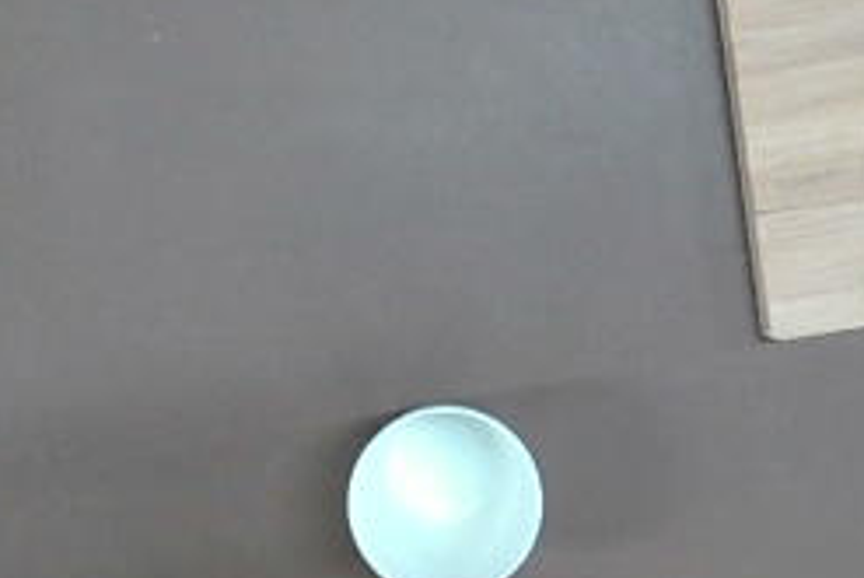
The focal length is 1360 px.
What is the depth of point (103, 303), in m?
0.596
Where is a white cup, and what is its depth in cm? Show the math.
Position in the image: (445, 488)
Edge pixels: (348, 504), (540, 504)
Apparent size = 540 - 348 = 192 px
Physical size ≈ 8.0 cm
Depth = focal length × physical size / apparent size = 1360 × 8.0 / 192 = 56.7 cm
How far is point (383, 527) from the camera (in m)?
0.568
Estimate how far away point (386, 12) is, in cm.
57.6
